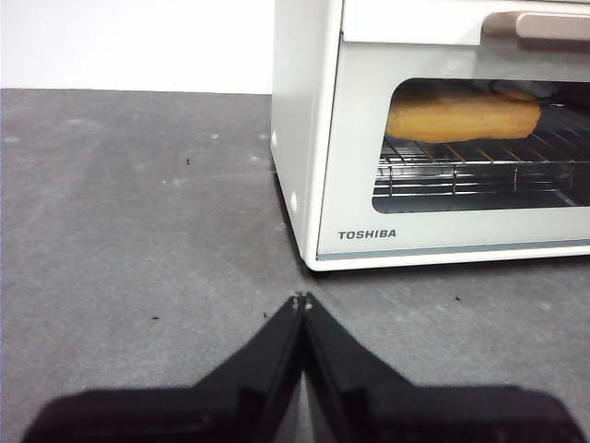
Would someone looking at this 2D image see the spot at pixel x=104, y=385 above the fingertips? no
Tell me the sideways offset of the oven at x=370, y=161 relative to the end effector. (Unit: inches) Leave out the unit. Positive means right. 1.6
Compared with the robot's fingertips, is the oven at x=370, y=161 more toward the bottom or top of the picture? top
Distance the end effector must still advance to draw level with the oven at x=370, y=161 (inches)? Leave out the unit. 5.6
